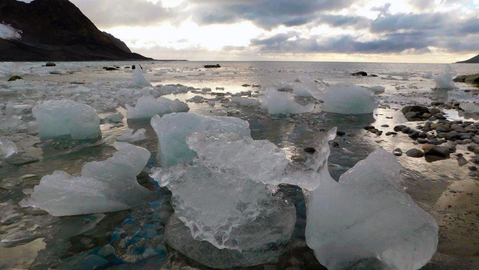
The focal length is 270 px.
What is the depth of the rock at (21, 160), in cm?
314.6
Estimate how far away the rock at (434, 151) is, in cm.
340.2
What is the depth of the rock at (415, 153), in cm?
342.2
